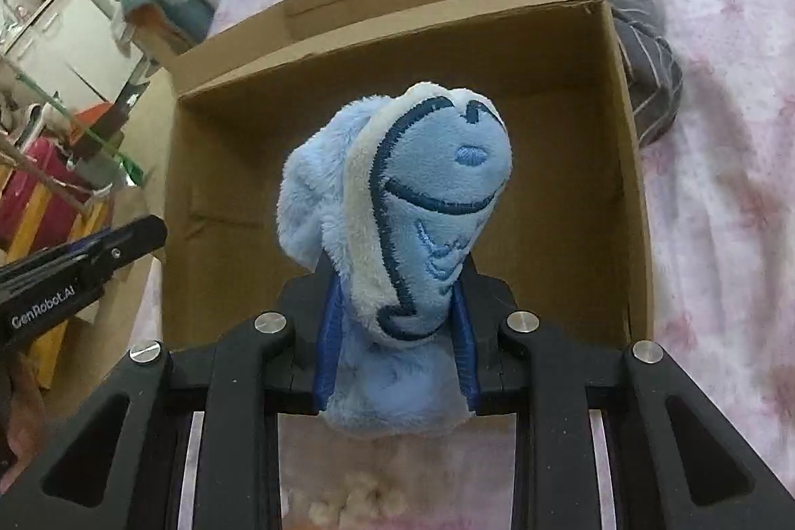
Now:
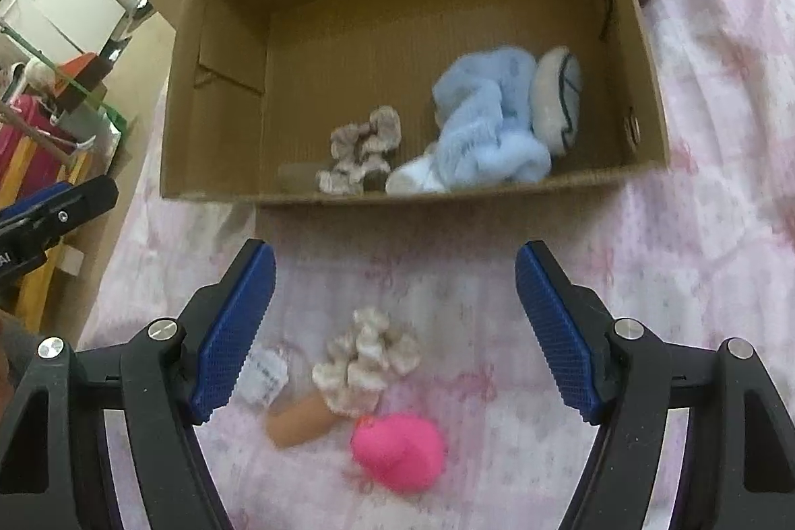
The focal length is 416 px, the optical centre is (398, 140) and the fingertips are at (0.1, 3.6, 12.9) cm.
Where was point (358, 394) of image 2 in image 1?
out of view
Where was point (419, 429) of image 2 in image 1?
out of view
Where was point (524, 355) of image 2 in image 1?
[498, 517]
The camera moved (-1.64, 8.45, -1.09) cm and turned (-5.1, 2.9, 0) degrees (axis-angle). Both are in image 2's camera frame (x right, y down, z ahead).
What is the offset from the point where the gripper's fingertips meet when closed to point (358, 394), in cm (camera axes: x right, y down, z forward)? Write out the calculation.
Match in image 1: out of view, so can't triangulate
Depth by eye ≈ 19.9 cm
Right of the camera ≈ -2.2 cm
Down from the camera ≈ 14.1 cm
Offset = (right, down, depth) - fingertips = (-2.2, 14.1, 19.9) - (0.1, 3.6, 12.9) = (-2.3, 10.5, 7.0) cm
Between the fingers? no
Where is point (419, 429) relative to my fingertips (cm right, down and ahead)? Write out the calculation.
Match in image 1: out of view, so can't triangulate
Depth by eye ≈ 17.7 cm
Right of the camera ≈ 1.1 cm
Down from the camera ≈ 15.0 cm
Offset = (right, down, depth) - fingertips = (1.1, 15.0, 17.7) - (0.1, 3.6, 12.9) = (1.0, 11.4, 4.8) cm
Between the fingers? no
